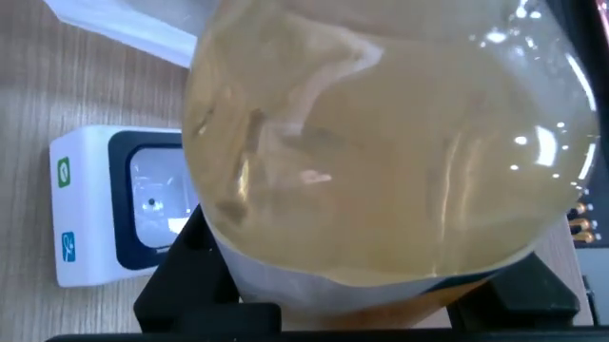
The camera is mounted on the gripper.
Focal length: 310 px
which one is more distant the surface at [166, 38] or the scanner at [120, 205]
The surface at [166, 38] is further.
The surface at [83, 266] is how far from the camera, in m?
That's 0.188m.
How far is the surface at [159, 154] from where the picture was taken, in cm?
Its depth is about 22.8cm.
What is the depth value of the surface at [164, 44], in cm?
Around 24.2cm.
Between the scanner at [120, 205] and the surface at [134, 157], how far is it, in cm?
I'd say 3.5cm.
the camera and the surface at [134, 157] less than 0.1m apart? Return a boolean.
false
